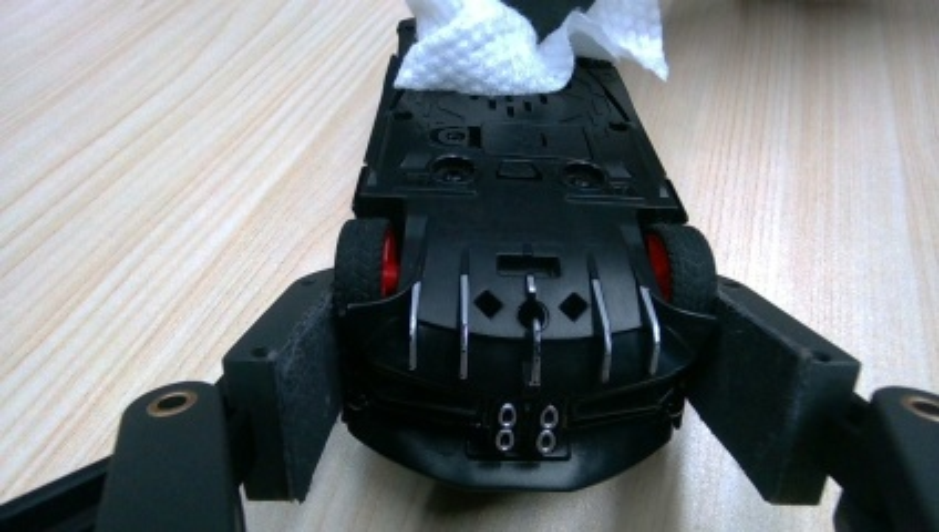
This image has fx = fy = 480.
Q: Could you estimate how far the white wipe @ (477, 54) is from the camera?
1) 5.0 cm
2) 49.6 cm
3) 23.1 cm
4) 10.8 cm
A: 4) 10.8 cm
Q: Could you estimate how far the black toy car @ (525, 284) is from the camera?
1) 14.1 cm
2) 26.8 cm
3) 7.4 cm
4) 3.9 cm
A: 3) 7.4 cm
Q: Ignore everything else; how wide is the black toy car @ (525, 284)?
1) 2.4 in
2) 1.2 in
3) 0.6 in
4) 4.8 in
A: 1) 2.4 in
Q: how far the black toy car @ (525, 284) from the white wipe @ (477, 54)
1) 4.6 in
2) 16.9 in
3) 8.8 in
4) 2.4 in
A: 4) 2.4 in
